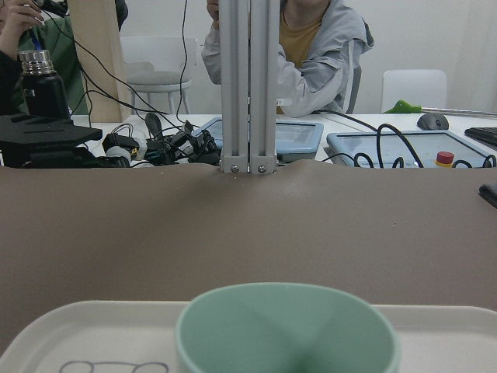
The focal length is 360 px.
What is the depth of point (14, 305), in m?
0.249
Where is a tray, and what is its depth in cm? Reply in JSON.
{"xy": [95, 336], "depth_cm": 22.5}
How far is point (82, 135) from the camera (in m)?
0.548
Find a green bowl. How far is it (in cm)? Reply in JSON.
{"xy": [265, 326], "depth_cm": 18.6}
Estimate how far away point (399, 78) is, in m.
1.856
